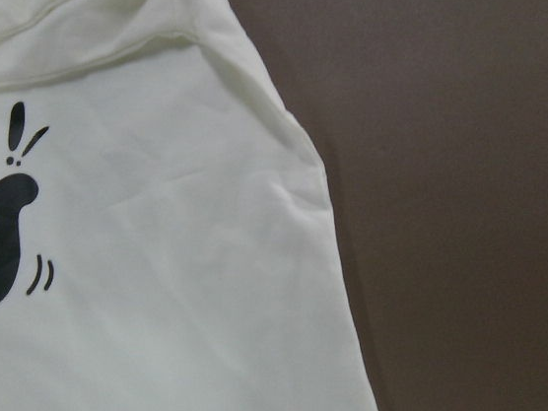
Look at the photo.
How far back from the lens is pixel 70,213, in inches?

About 9 inches from the camera.

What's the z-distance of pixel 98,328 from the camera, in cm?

Roughly 24 centimeters.

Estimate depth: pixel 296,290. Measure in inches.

Roughly 9 inches.

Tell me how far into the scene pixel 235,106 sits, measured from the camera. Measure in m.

It's roughly 0.23 meters from the lens.

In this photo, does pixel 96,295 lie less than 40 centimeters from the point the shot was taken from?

Yes.

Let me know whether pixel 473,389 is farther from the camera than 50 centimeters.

No.

